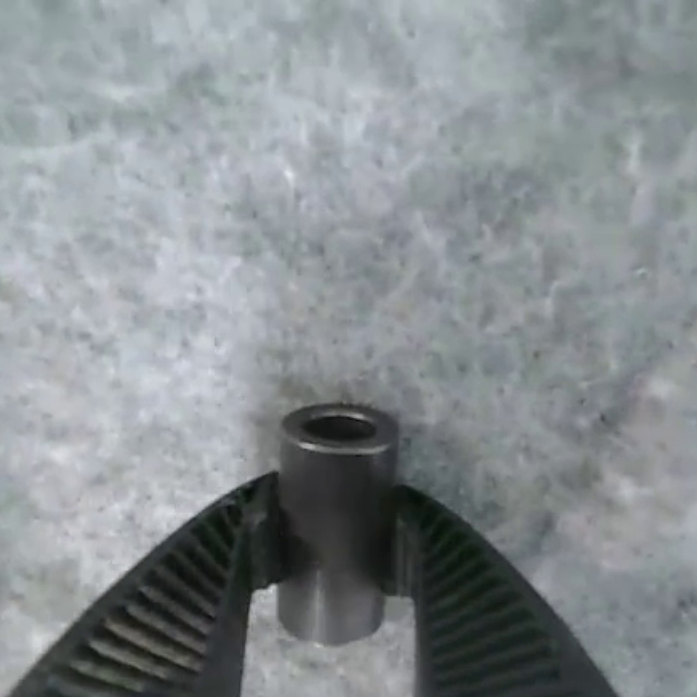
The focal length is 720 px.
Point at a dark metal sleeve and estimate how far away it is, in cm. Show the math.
Pixel: (340, 449)
Edges: (327, 645), (341, 406)
Span in pixels = √((341 − 327)² + (645 − 406)²) = 239 px
Physical span ≈ 3.8 cm
Distance = focal length × physical span ÷ span in pixels = 720 × 3.8 ÷ 239 = 11.4 cm
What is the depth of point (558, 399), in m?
0.117
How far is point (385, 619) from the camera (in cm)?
13.2
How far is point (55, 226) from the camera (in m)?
0.110
